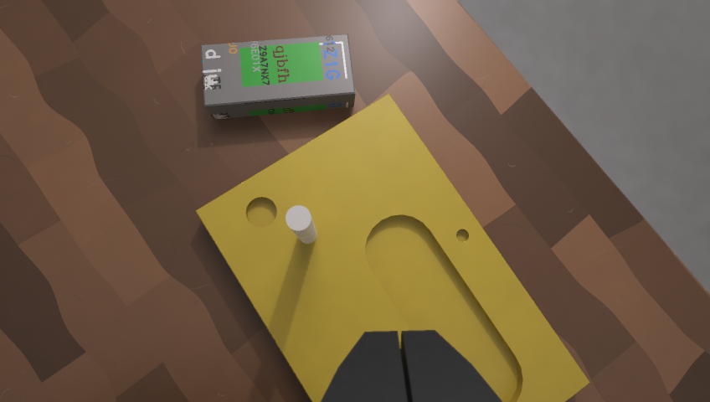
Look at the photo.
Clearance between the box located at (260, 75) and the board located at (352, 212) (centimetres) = 0.9
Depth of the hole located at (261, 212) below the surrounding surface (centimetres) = 0.5
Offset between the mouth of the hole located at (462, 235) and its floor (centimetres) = 0.4
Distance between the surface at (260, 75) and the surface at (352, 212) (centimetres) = 9.4
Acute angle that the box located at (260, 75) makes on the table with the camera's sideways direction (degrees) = 7
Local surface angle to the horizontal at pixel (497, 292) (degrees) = 0
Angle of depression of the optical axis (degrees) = 80
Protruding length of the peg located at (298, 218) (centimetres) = 6.9
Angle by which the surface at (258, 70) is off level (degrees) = 0
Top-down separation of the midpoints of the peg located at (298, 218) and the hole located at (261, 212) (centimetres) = 2.9
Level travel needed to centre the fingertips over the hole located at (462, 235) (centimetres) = 6.9
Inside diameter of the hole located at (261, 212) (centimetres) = 1.7
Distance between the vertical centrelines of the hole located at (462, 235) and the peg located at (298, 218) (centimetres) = 8.6
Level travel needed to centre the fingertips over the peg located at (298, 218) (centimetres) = 4.9
